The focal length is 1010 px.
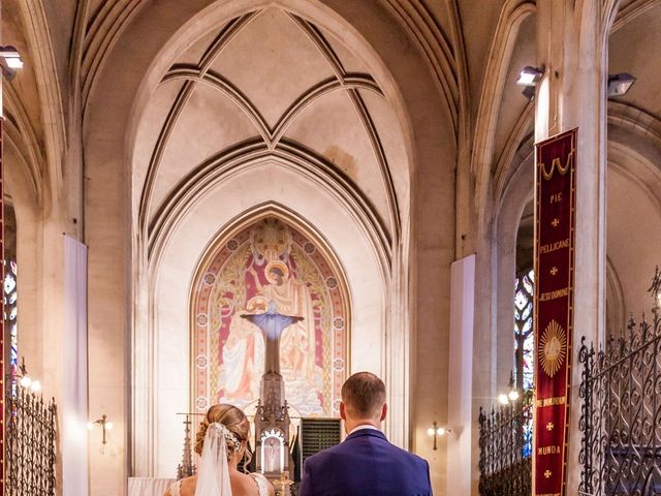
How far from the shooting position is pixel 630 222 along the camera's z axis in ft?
63.1

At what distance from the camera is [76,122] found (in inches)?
574

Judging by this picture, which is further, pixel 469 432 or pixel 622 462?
pixel 469 432

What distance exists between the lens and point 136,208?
2219 centimetres

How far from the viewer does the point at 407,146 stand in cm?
1552

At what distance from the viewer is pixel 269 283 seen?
25.2 m

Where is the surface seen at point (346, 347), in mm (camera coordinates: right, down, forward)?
(396, 2464, 24891)

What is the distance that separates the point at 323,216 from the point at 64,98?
1104 cm

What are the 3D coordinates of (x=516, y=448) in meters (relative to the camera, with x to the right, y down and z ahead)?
(2.45, 2.64, 13.23)

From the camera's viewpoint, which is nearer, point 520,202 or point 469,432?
point 469,432

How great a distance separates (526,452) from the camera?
19.8 meters

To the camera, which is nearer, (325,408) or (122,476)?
(122,476)

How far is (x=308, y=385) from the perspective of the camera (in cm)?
2466

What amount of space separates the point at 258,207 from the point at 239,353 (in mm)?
3651

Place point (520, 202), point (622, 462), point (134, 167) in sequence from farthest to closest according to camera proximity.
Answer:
point (134, 167) > point (520, 202) > point (622, 462)

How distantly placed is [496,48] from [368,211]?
387 inches

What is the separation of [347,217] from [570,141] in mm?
14561

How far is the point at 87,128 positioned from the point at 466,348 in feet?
20.9

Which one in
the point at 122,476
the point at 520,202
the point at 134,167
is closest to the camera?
the point at 122,476

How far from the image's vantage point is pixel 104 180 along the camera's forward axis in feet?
48.2

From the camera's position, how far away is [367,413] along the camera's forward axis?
332 centimetres

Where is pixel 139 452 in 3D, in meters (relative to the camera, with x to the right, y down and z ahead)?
(-4.21, 4.51, 22.25)

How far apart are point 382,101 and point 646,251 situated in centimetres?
598
